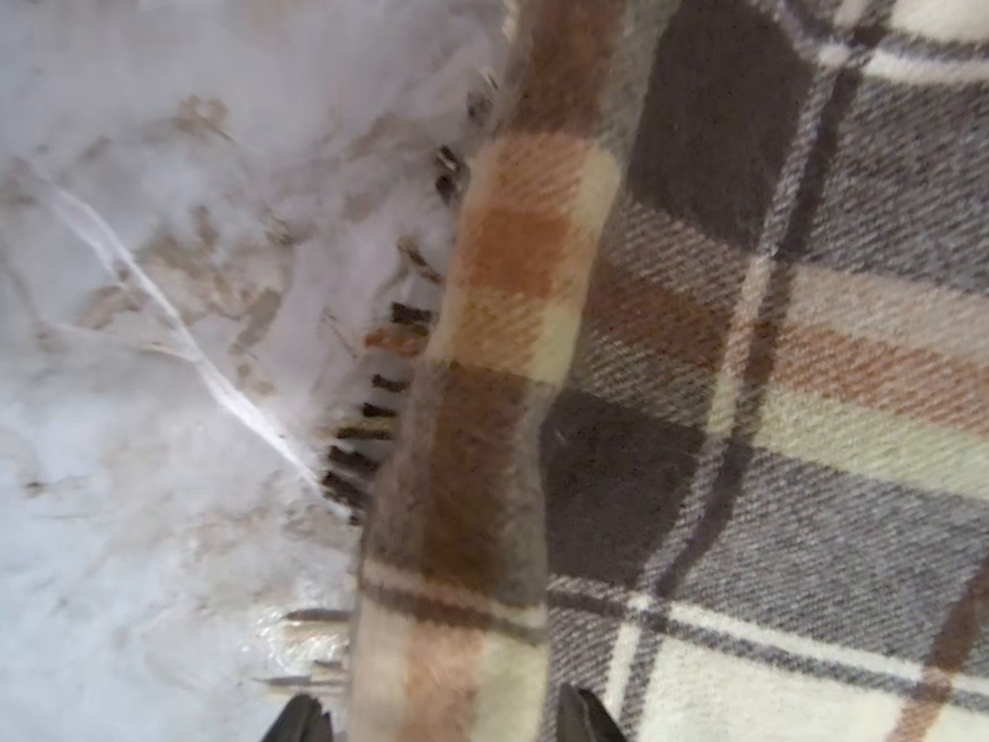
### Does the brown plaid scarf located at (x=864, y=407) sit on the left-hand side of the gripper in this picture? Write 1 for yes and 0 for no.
0

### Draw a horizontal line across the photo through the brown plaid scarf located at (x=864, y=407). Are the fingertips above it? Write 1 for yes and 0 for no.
0.

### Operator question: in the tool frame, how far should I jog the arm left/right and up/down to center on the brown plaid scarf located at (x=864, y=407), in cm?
To center the brown plaid scarf located at (x=864, y=407) on the tool axis, the gripper moves 9.6 centimeters to the right and 3.1 centimeters up.

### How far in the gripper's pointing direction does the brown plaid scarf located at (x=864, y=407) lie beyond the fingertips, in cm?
To be level with the brown plaid scarf located at (x=864, y=407), the gripper must still advance 5.1 centimeters.

